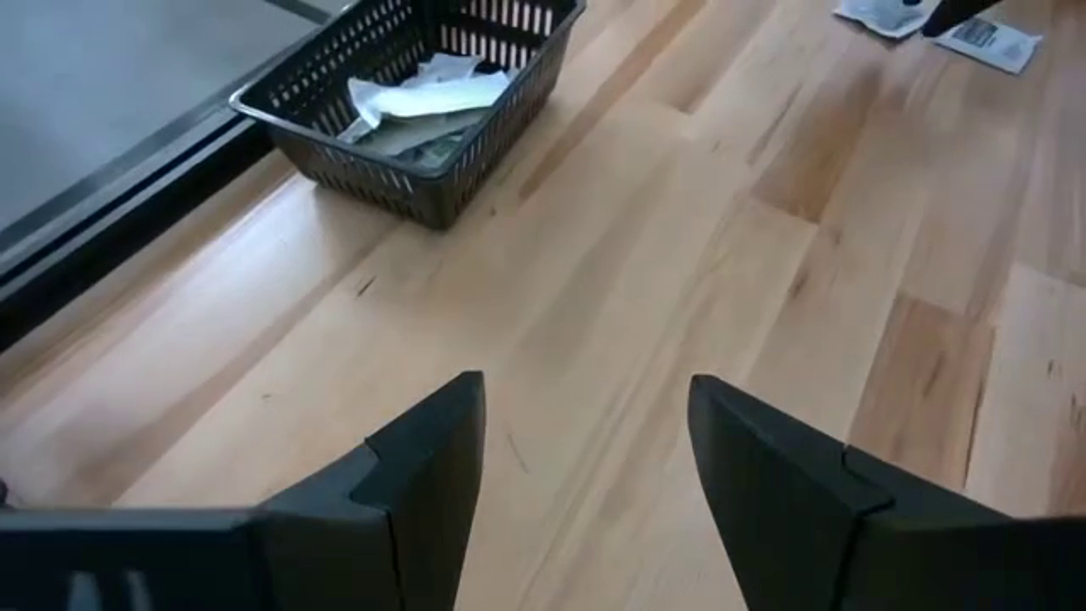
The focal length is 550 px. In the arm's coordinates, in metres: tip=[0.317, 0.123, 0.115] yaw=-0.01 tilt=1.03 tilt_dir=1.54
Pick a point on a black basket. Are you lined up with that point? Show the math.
Black basket: pixel (408, 104)
Going straight down, the gripper lands at: (566, 559)
Offset right in the picture ≈ -0.078 m
Offset up in the picture ≈ 0.199 m
Picture right, in the arm's axes = (cos(yaw), sin(yaw)) = (cos(-0.01), sin(-0.01)) = (1.000, -0.010)
Picture up, in the arm's axes = (-sin(yaw), cos(yaw)) = (0.010, 1.000)
Move = offset right × picture right + offset up × picture up = -0.078 × (1.000, -0.010) + 0.199 × (0.010, 1.000) = (-0.076, 0.200) m
Target = tip + move = (0.317, 0.123) + (-0.076, 0.200) = (0.241, 0.323) m
Distance to move = √((-0.076)² + 0.200²) = 0.214 m
Lined up (within 0.02 m)? 0.214 ≥ 0.02, so no
